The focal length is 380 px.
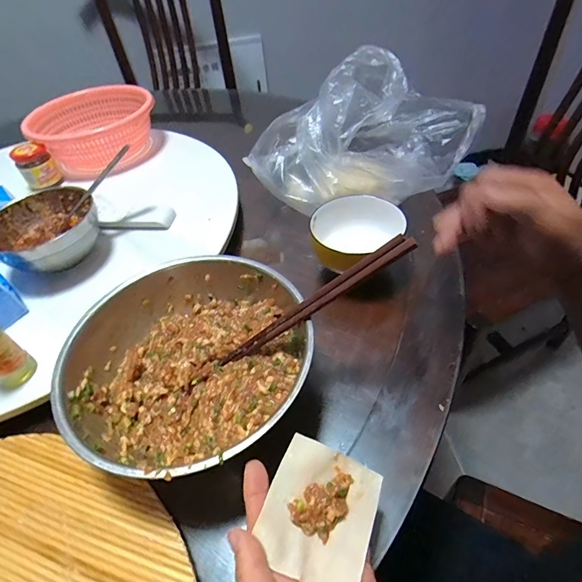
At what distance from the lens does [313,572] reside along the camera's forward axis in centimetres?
23.6

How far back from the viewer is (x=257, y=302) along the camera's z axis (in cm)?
42.0

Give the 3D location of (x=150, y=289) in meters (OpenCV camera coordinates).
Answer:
(-0.152, -0.002, 0.409)

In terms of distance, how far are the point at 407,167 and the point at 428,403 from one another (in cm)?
33.9

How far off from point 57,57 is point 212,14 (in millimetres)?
592

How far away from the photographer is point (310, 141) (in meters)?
0.51

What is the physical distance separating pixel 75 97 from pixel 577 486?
1504 millimetres

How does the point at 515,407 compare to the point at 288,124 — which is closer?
the point at 288,124

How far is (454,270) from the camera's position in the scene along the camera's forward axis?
1.528ft

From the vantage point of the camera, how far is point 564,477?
1.02 meters

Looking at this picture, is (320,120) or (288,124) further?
(288,124)

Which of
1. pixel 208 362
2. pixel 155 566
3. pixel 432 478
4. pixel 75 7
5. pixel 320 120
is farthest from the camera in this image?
pixel 75 7

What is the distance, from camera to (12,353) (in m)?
0.37

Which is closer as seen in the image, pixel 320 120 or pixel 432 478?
pixel 320 120

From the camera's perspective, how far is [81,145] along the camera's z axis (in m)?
0.68

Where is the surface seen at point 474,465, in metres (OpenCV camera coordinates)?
(0.528, 0.501, 1.074)

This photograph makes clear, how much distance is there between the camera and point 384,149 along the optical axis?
2.112ft

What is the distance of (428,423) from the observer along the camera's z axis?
351 millimetres

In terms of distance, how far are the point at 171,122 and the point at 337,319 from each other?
1.31 m

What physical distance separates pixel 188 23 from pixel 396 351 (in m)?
1.29

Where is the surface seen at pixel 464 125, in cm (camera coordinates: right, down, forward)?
(27.6, -26.2, 59.9)

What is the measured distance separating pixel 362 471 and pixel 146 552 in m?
0.18

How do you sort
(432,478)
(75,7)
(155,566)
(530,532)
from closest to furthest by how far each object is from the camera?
(155,566) → (530,532) → (432,478) → (75,7)
